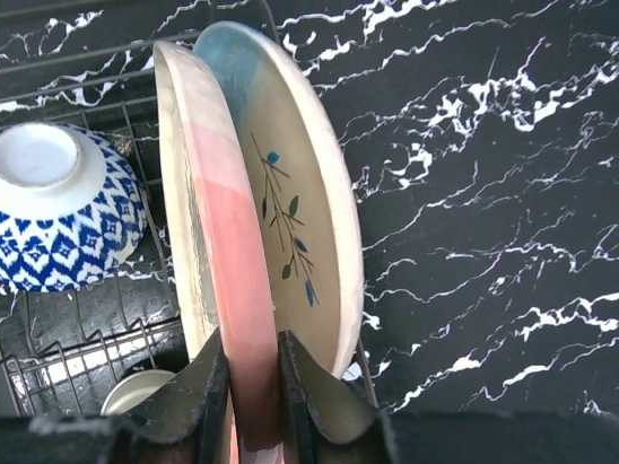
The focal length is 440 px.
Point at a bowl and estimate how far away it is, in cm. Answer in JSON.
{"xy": [50, 200], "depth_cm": 24.0}
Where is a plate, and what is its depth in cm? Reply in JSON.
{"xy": [216, 243], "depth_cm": 11.1}
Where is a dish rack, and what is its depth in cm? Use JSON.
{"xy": [113, 327], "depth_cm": 34.8}
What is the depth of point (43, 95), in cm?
33.4
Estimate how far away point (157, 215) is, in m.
0.351
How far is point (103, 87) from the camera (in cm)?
34.2
